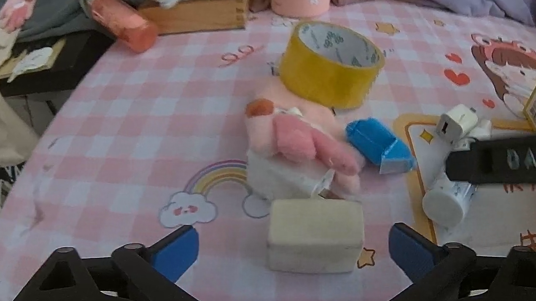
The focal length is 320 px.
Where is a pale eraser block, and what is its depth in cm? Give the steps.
Location: (313, 236)
Edges: (268, 236), (364, 236)
Size in pixels = 364 - 268 = 96 px
Actual size ≈ 4.9 cm
Depth = focal length * actual size / size in pixels = 320 * 4.9 / 96 = 16.3 cm
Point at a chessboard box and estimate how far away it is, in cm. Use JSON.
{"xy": [217, 4], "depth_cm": 34.7}
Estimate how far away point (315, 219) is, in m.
0.161
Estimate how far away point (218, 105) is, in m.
0.277
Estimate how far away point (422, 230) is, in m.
0.198
